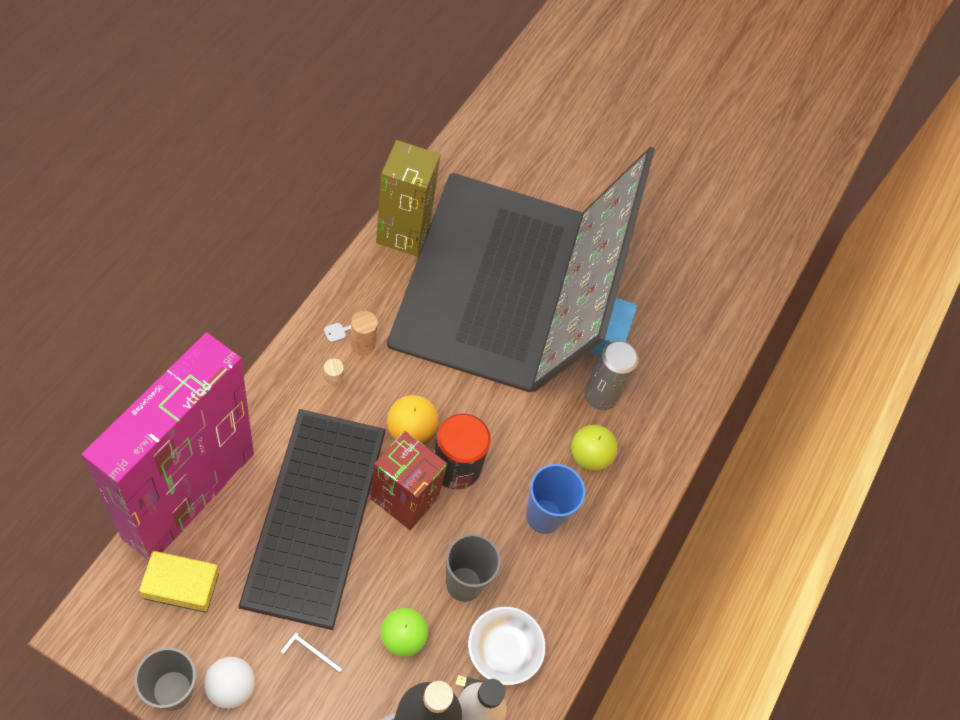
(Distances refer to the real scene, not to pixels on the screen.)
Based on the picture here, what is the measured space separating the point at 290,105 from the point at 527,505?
1.628 meters

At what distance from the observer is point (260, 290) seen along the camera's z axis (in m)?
2.609

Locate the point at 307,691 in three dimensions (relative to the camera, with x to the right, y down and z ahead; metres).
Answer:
(-0.226, 0.434, 1.475)

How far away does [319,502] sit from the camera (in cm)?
157.9

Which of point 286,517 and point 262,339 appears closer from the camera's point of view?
point 286,517

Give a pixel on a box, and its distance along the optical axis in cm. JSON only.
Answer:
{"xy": [407, 480], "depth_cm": 148.7}

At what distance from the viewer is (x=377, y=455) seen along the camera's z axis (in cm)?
162.7

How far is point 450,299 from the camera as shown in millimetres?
1765

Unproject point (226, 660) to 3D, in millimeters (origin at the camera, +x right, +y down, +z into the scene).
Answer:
(-322, 381, 1429)

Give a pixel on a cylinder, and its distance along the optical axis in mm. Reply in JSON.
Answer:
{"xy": [363, 332], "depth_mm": 1654}

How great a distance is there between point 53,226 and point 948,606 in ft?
7.190

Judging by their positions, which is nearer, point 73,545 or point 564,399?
point 564,399

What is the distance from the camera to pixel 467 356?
5.650ft

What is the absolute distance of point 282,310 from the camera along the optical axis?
2.591 meters

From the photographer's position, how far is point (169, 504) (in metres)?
1.447

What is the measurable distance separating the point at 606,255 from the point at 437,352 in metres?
0.295

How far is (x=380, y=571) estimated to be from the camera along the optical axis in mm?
1562

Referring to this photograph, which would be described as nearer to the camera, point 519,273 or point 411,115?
point 519,273

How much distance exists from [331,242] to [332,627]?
1.358 m
